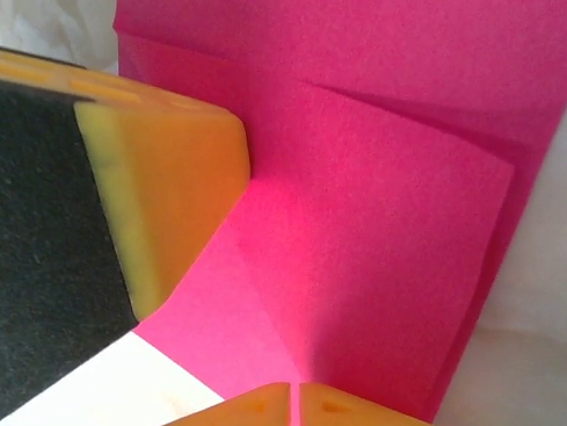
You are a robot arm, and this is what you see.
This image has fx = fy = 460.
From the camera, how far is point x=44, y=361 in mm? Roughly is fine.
60
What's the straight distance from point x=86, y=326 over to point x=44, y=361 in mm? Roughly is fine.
7
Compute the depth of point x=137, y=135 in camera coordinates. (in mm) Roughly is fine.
65
